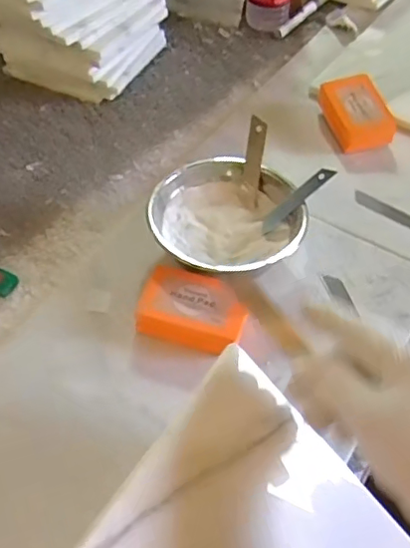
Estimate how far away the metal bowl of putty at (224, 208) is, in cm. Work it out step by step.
Endpoints: (146, 215), (309, 216)
Physical size ≈ 16.1 cm
Size in the image = √((309 − 146)² + (216 − 215)²) = 163 px
Focal length ≈ 560 px
Depth = focal length × physical size ÷ size in the image = 560 × 16.1 ÷ 163 = 55.3 cm
